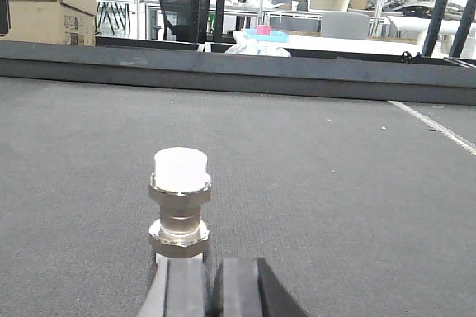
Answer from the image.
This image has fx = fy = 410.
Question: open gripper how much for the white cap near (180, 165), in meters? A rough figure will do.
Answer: Close to 0.04 m.

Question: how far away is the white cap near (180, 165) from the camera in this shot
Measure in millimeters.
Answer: Maybe 290 mm.

